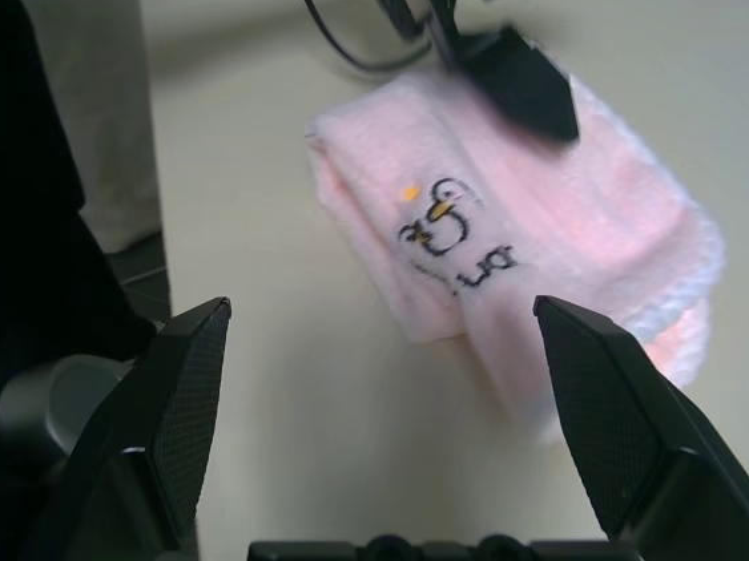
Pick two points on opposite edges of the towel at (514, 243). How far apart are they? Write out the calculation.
Physical span ≈ 14.2 cm
Endpoints: (397, 318), (653, 155)
Span in the image = √((653 - 397)² + (318 - 155)²) = 303 px
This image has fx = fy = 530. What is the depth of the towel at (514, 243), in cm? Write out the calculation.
Distance from the camera = focal length · physical span / span in the image = 530 · 14.2 / 303 = 24.8 cm
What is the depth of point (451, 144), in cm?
26.5
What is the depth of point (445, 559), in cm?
6.2
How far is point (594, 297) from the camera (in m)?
0.212
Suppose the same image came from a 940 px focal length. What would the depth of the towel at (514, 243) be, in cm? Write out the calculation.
Distance from the camera = focal length · physical span / span in the image = 940 · 14.2 / 303 = 44.1 cm
